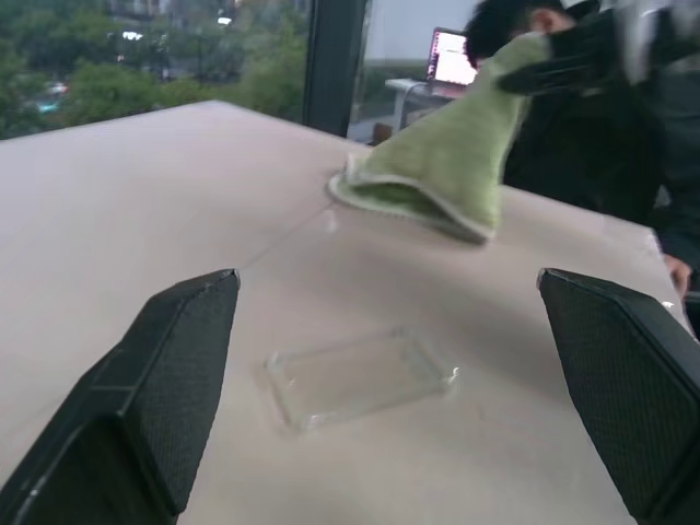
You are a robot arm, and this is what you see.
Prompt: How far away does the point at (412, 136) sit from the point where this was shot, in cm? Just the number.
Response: 48.1

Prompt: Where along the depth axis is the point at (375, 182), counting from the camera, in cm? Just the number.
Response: 50.2

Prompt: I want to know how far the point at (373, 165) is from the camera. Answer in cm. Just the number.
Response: 50.6

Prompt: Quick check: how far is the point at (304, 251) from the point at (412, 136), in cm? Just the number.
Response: 19.5

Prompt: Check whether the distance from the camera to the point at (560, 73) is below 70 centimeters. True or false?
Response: true

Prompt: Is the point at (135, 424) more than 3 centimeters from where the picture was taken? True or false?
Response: true

